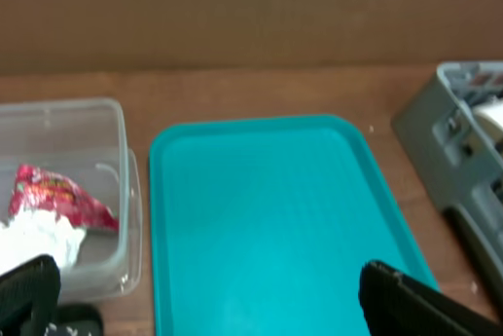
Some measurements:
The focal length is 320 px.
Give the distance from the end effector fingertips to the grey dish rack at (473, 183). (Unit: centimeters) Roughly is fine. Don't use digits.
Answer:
Forty-one centimetres
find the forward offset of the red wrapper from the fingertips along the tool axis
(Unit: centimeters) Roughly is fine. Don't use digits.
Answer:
Twenty-five centimetres
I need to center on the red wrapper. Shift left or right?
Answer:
Left
